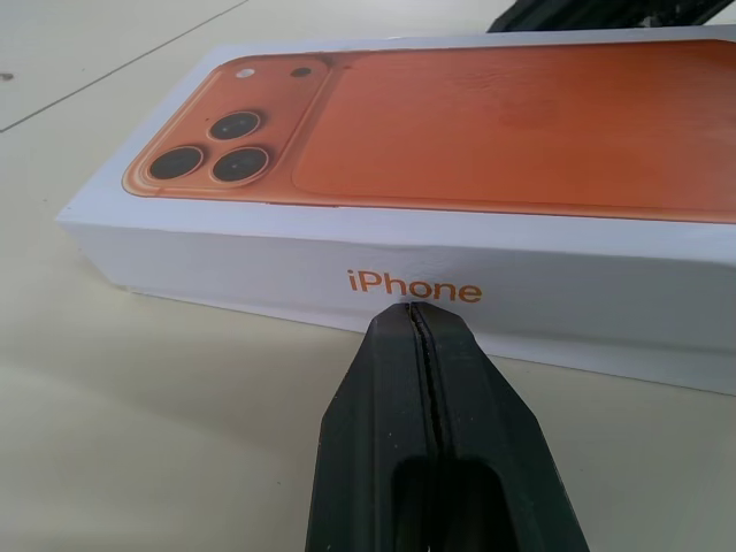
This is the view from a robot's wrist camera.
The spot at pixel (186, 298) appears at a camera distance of 129 millimeters.
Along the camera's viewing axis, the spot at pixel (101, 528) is 94 millimeters out.
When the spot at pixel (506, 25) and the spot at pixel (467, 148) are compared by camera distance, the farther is the spot at pixel (506, 25).
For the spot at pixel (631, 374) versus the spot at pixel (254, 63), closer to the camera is the spot at pixel (631, 374).
